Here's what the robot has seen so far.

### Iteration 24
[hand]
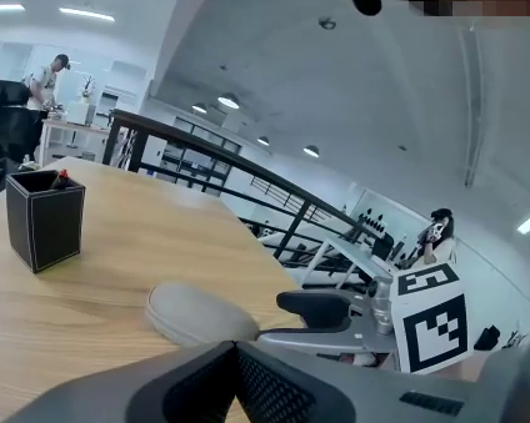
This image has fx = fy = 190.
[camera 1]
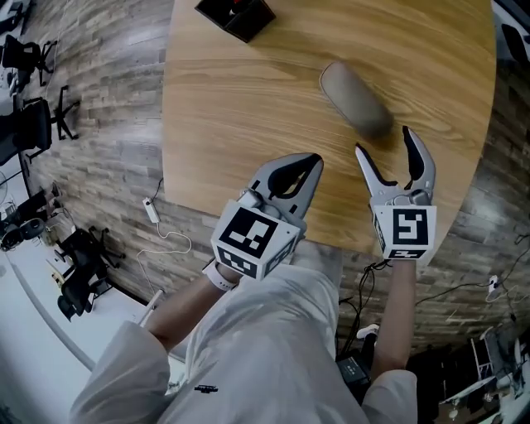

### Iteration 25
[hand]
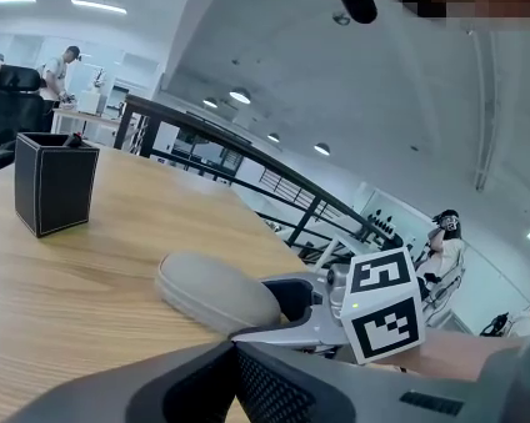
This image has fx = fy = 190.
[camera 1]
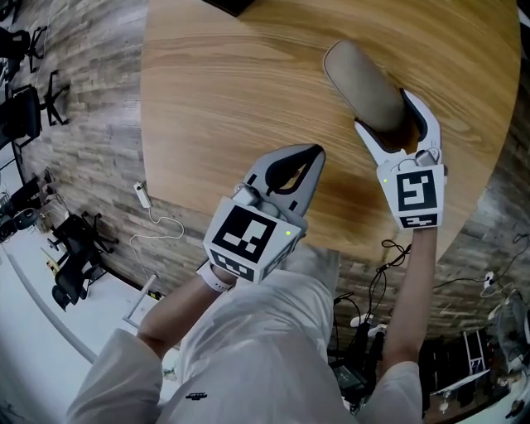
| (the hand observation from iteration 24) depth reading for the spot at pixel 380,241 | 290 centimeters. |
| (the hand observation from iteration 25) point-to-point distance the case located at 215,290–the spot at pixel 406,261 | 19 centimeters. |
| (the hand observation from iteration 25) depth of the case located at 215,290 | 19 centimeters. |
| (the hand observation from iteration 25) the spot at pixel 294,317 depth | 24 centimeters. |
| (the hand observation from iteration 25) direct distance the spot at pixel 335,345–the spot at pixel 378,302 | 6 centimeters. |
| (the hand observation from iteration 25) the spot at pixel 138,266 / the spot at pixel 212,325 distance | 13 centimeters. |
